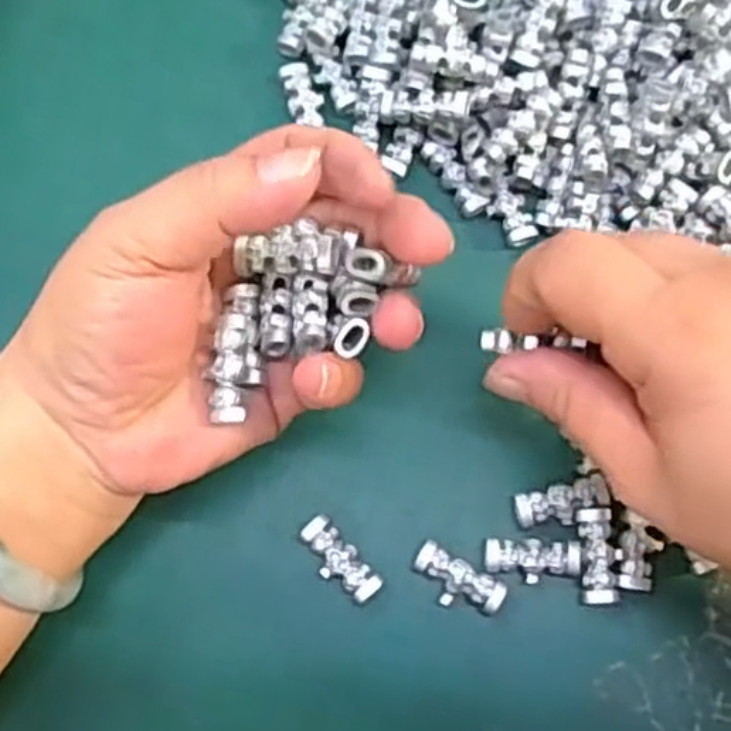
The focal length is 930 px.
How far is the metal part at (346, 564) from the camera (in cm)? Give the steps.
Endpoints: (305, 523), (371, 598)
Actual size ≈ 3.2 cm
Apparent size = √((371 − 305)² + (598 − 523)²) = 100 px
Distance = focal length × actual size / apparent size = 930 × 3.2 / 100 = 29.8 cm
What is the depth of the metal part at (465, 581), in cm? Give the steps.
Endpoints: (414, 558), (500, 609)
Actual size ≈ 3.2 cm
Apparent size = √((500 − 414)² + (609 − 558)²) = 100 px
Distance = focal length × actual size / apparent size = 930 × 3.2 / 100 = 29.8 cm
